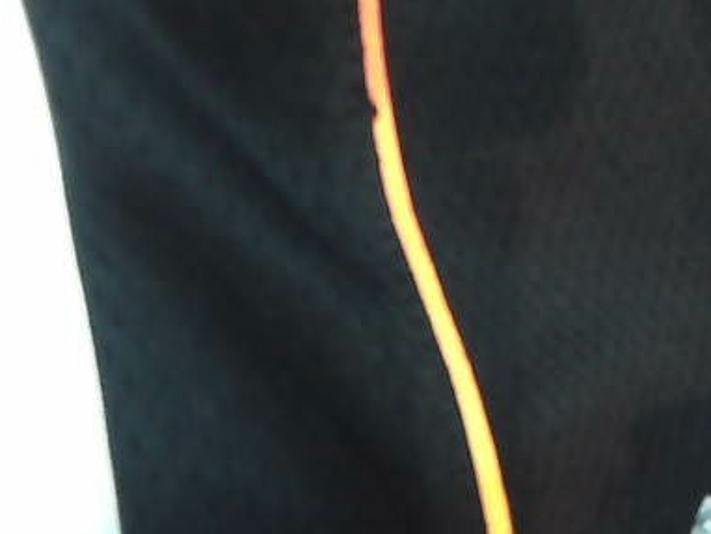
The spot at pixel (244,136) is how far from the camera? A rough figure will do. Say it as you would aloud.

Eleven centimetres.

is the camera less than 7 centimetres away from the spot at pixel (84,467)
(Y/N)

N.

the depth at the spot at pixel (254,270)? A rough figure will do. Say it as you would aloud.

Eleven centimetres.

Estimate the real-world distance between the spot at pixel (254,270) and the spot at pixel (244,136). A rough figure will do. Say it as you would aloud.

Two centimetres.

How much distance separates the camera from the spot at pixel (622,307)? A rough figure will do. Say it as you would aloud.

Twelve centimetres.

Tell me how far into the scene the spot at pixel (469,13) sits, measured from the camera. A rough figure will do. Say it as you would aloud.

Twelve centimetres.

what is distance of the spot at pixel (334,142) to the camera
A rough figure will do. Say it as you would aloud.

Eleven centimetres.

